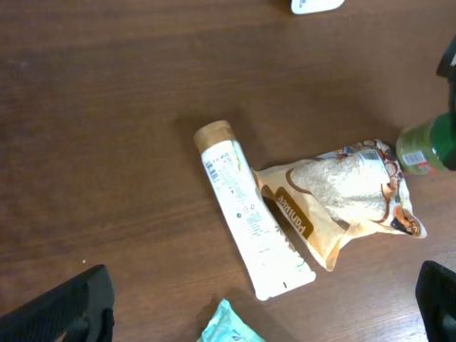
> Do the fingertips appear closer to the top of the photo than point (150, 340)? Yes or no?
Yes
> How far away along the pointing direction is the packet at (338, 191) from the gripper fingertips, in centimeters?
26.5
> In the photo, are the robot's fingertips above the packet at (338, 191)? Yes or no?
No
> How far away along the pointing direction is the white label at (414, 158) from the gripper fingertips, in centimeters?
29.0
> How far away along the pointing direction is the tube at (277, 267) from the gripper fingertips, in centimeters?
18.5
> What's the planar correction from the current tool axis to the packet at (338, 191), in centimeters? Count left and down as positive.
-9.0, 12.0
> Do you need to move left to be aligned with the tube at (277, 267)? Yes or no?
No
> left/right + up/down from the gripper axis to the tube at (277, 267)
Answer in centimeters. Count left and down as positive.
-1.2, 16.9
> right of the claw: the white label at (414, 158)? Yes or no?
Yes
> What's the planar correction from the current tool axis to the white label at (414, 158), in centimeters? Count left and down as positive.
-18.9, 8.5
